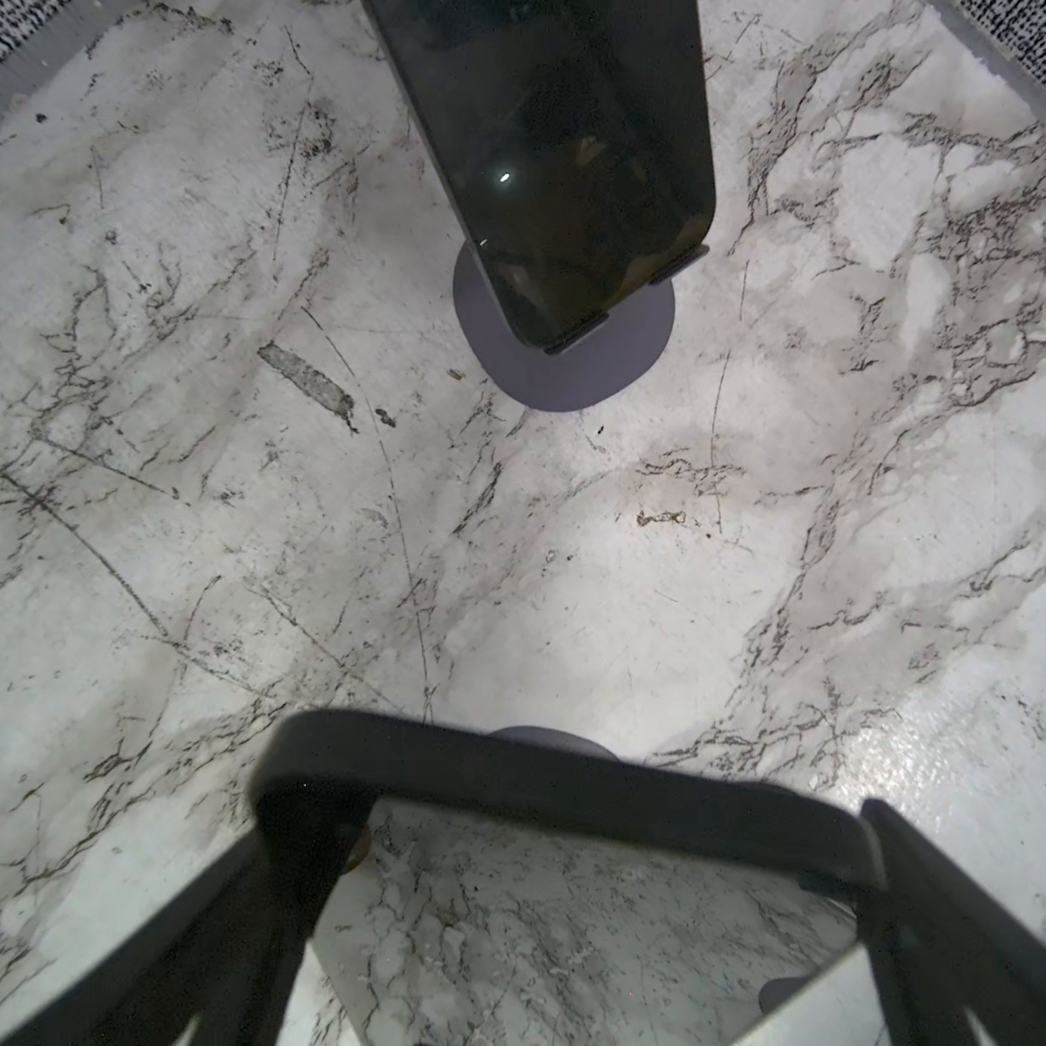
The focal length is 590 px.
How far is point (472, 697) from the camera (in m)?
0.22
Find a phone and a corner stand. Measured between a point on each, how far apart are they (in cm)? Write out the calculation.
Phone: pixel (553, 92), depth ≈ 13.1 cm
Corner stand: pixel (570, 379), depth ≈ 23.3 cm
Difference across the image ≈ 3.9 cm
Depth difference = 23.3 − 13.1 = 10.2 cm
Total distance = √(difference across the image² + depth difference²) = √(3.9² + 10.2²) = 10.9 cm
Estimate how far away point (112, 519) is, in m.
0.22
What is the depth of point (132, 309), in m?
0.23
